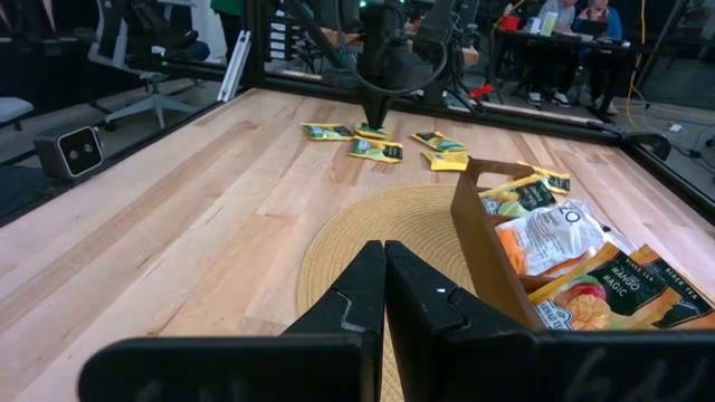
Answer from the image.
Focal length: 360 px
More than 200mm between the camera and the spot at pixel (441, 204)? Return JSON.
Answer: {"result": true}
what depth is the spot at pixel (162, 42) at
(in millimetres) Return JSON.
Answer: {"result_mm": 758}
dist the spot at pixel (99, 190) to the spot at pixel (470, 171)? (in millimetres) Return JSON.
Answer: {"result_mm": 379}
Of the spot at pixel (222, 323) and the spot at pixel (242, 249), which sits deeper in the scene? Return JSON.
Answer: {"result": "spot at pixel (242, 249)"}
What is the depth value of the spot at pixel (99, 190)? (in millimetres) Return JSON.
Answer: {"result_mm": 371}
